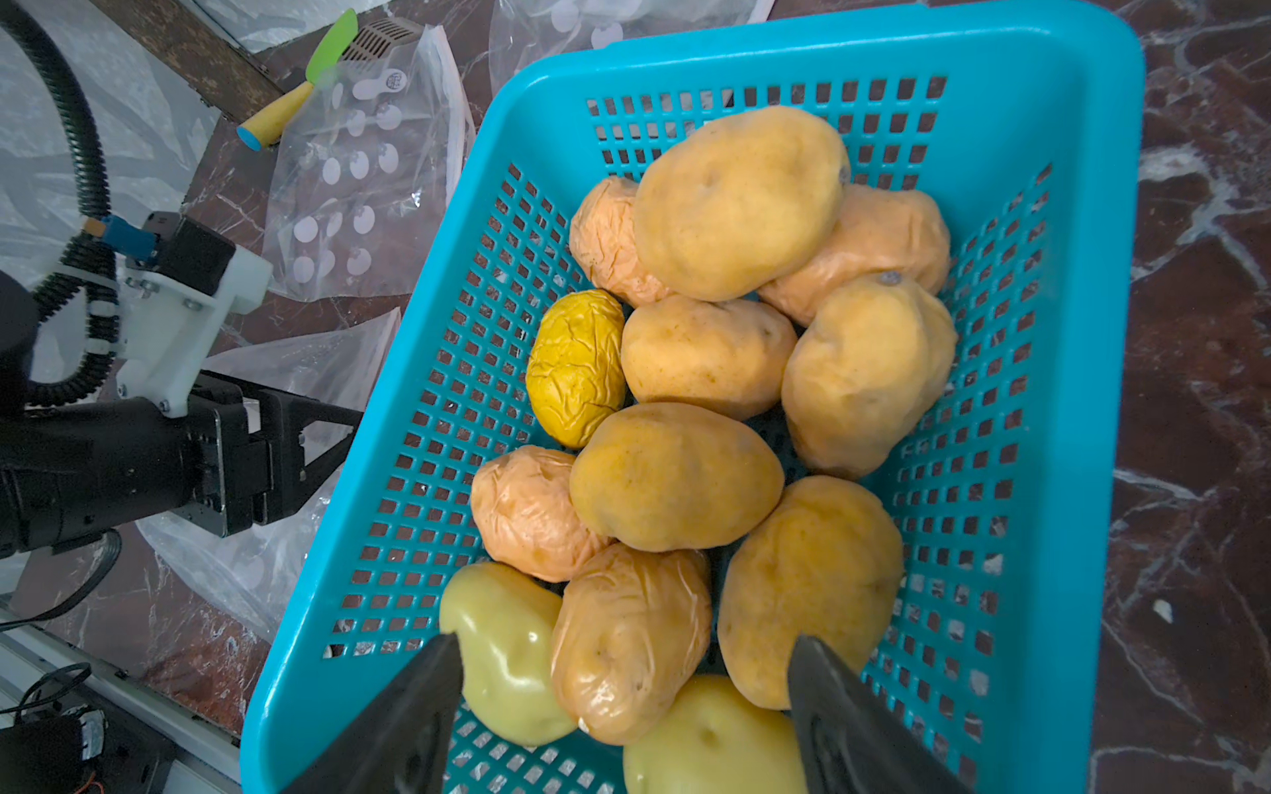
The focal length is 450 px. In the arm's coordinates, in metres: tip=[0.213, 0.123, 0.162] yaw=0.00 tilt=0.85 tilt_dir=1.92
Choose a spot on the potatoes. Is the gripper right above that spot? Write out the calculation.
Potatoes: at (674, 474)
Spot straight below the gripper: (714, 609)
Error right in the image ≈ -0.006 m
Error up in the image ≈ 0.049 m
Image right, in the arm's axes = (cos(yaw), sin(yaw)) = (cos(0.00), sin(0.00)) = (1.000, 0.000)
Image up, in the arm's axes = (-sin(yaw), cos(yaw)) = (0.000, 1.000)
Move = error right × image right + error up × image up = -0.006 × (1.000, 0.000) + 0.049 × (0.000, 1.000) = (-0.006, 0.049) m
Target = tip + move = (0.213, 0.123) + (-0.006, 0.049) = (0.207, 0.172) m
Length of the move = √((-0.006)² + 0.049²) = 0.049 m
Lined up (within 0.02 m)? 0.049 ≥ 0.02, so no
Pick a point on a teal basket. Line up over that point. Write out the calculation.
Teal basket: at (1072, 343)
Spot straight below the gripper: (714, 609)
Error right in the image ≈ 0.115 m
Error up in the image ≈ 0.074 m
Image right, in the arm's axes = (cos(yaw), sin(yaw)) = (cos(0.00), sin(0.00)) = (1.000, 0.000)
Image up, in the arm's axes = (-sin(yaw), cos(yaw)) = (0.000, 1.000)
Move = error right × image right + error up × image up = 0.115 × (1.000, 0.000) + 0.074 × (0.000, 1.000) = (0.115, 0.074) m
Target = tip + move = (0.213, 0.123) + (0.115, 0.074) = (0.328, 0.197) m
Length of the move = √(0.115² + 0.074²) = 0.137 m
Lined up already (within 0.02 m)? 0.137 ≥ 0.02, so no
